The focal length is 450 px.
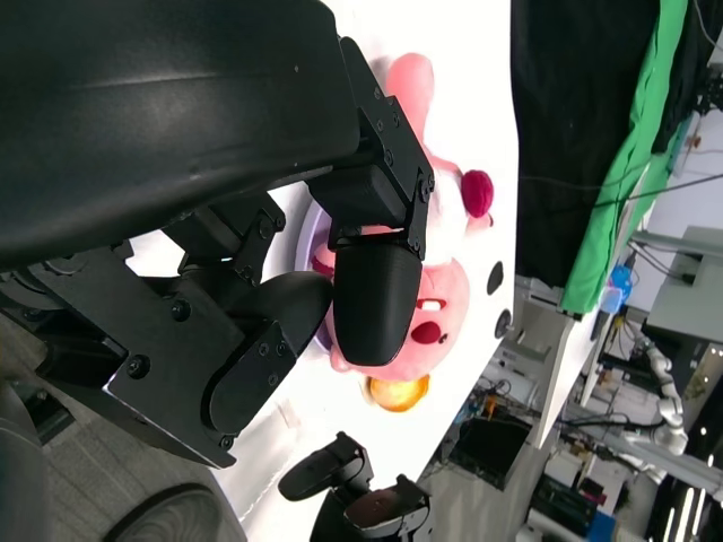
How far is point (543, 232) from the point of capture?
3.202 ft

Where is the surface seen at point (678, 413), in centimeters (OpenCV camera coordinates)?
(125.7, 57.9, 179.4)

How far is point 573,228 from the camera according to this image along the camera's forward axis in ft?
3.086

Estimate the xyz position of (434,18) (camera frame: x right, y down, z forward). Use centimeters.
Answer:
(5.8, -22.0, 38.6)

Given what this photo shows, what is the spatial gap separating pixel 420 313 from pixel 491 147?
1.062 feet

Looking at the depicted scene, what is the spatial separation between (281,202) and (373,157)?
0.636ft

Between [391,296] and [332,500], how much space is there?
9.55 inches

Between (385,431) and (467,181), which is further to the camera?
(385,431)

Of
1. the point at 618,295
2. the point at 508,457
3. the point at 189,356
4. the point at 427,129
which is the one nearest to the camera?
the point at 189,356

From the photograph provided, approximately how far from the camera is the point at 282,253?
0.327 metres

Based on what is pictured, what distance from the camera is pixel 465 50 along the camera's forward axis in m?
0.445

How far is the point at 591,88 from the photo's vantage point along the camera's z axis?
0.780m

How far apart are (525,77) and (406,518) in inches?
30.35

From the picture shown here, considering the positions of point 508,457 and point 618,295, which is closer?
point 618,295

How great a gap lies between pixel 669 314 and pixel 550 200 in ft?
2.117

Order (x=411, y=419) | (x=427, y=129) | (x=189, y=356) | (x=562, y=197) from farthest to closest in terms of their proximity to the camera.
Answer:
(x=562, y=197) → (x=411, y=419) → (x=427, y=129) → (x=189, y=356)

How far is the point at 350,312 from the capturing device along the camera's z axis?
5.44 inches

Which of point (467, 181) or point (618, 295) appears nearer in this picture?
point (467, 181)

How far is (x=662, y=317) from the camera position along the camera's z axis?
1266mm

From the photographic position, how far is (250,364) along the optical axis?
0.095 metres

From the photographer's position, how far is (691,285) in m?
1.300

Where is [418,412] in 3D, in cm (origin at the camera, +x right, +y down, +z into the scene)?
(7.3, 20.5, 64.6)

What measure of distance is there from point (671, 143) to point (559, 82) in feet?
1.936
